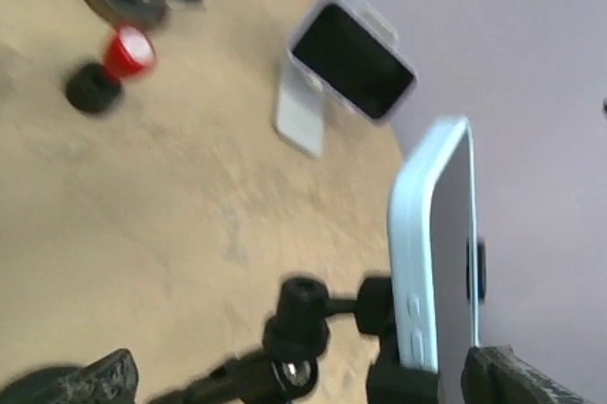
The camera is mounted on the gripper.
Pushing the phone leftward: does that bring it nearer the image centre?
yes
Of the two upright gridlines in a rule-of-thirds overlay, which one, right or left, is more distant from the clamp?
left
Suppose you stand behind the camera facing the same way. Which shoulder, right or left, is the clamp closer to?
right
In the picture, is moving to the phone from the centre a move away from or towards the right edge?
towards
